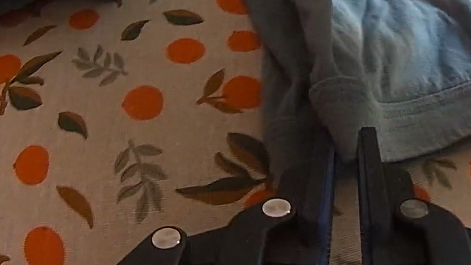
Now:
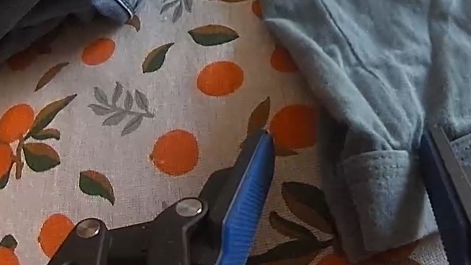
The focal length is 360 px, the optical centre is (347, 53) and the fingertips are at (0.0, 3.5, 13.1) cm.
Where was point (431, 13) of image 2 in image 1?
[365, 14]
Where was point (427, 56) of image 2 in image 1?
[359, 42]
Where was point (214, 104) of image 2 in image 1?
[178, 69]
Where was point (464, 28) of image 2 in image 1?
[392, 28]
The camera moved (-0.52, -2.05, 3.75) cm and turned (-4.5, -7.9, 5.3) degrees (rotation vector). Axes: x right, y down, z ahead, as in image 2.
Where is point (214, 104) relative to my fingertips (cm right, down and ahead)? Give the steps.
Match in image 1: (178, 69)
Lens distortion: significant, but it mostly cancels in the depth
With the camera's turn undone = (178, 69) rotated by (4.5, 7.9, -5.3) degrees = (236, 53)
Shift in y = 53 - 104 = -51 px
Pixels from centre = 53 - 53 = 0 px
Depth = (focal length · move down - pixels from centre · move ahead) / shift = (360 · (-2.05) - 0 · 3.75) / (-51) = (-738 - 0) / (-51) = -738 / (-51) = 14.5 cm
Right of the camera ≈ -5.7 cm
Down from the camera ≈ 2.2 cm
Offset = (right, down, depth) - fingertips = (-5.7, 2.2, 14.5) - (0.0, 3.5, 13.1) = (-5.7, -1.3, 1.4) cm
Between the fingers? no
